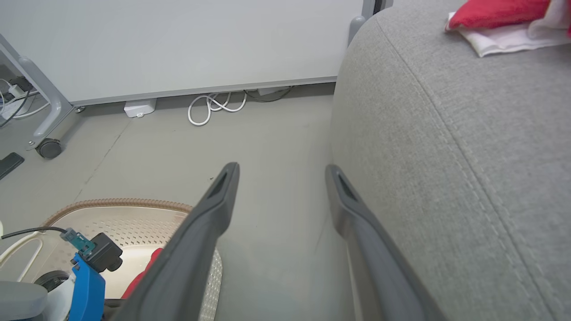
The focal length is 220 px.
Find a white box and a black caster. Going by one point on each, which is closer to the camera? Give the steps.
White box: pixel (137, 108), depth ≈ 73.1 cm
Black caster: pixel (48, 148), depth ≈ 63.0 cm
Compare the depths: 63.0 < 73.1
Closer: black caster
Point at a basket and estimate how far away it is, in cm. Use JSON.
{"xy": [139, 222], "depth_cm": 37.1}
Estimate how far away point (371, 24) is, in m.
0.29
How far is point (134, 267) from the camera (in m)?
0.41
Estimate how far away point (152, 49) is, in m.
0.58
